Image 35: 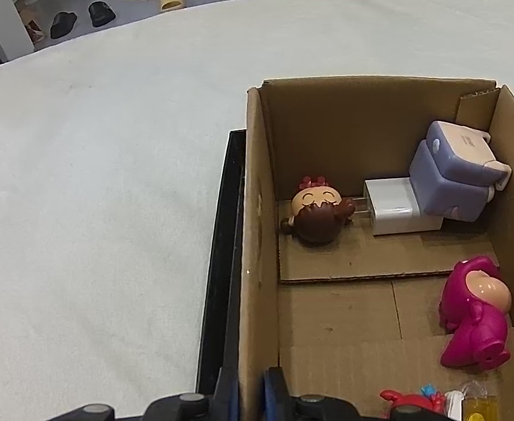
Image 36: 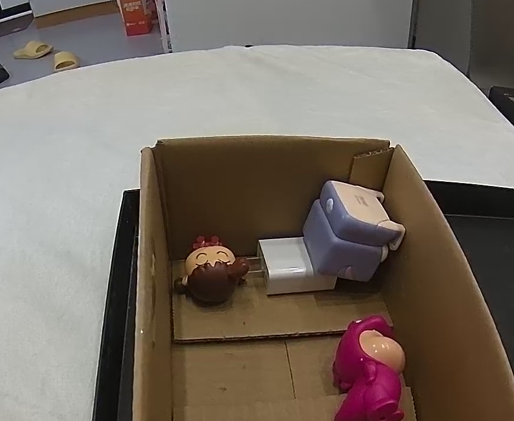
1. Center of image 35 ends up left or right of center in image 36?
Left
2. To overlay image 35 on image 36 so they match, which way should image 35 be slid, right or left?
Left
